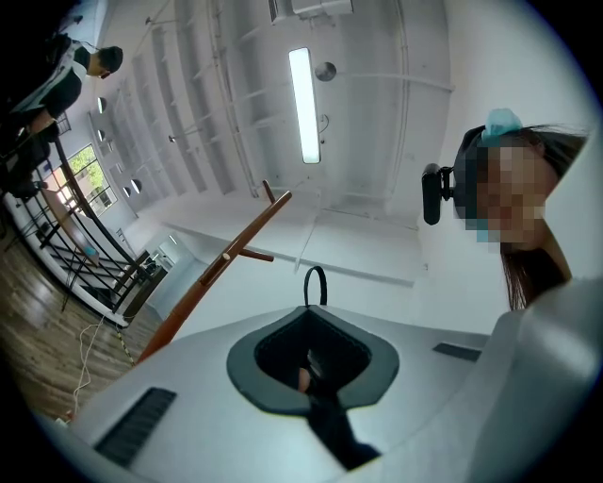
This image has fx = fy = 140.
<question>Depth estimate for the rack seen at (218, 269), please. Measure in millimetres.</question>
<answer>238 millimetres</answer>
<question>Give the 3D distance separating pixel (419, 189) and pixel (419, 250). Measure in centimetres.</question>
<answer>77.9 centimetres</answer>
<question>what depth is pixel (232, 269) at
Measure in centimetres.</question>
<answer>162.5 centimetres</answer>
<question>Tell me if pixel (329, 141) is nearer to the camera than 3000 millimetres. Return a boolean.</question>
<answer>true</answer>
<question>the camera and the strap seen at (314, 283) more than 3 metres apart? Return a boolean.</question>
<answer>false</answer>
